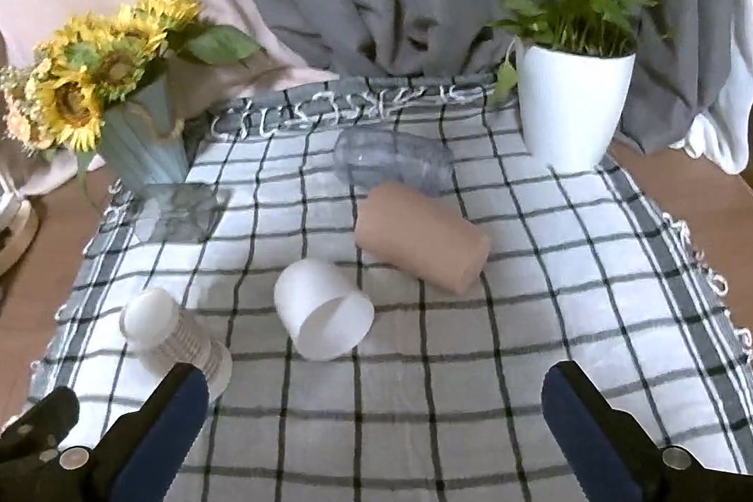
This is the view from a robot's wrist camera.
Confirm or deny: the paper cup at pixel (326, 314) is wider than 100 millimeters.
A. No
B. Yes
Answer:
A.
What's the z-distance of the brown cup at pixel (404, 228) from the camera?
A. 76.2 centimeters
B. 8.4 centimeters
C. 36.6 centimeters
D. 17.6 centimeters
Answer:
C.
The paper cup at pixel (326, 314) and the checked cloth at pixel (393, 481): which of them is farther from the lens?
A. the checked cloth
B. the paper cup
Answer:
B.
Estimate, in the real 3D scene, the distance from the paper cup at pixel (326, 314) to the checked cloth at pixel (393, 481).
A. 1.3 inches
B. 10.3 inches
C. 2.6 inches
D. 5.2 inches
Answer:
D.
